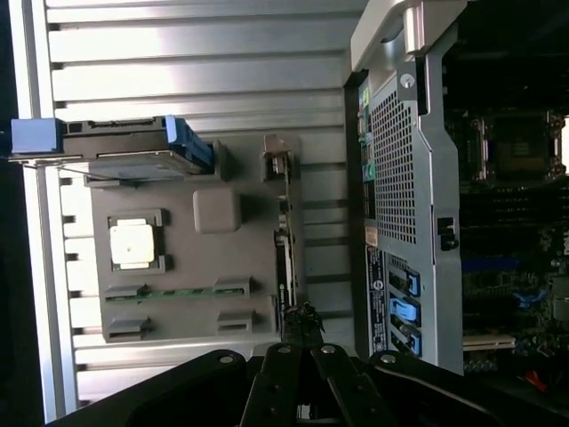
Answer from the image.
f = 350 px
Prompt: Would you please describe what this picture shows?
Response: A black gripper reaches over a grey holder of computer parts on a ribbed metal surface, beside an open computer case with a circuit board inside.

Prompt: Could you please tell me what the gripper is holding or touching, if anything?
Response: The gripper's fingertips are at the end of a thin, upright part in the grey holder, but it isn't clear whether they are touching it.

Prompt: Please report the distance between the lens and the spot at column 158, row 286. I need it in metres. Roughly is fine.
Response: 0.37 m

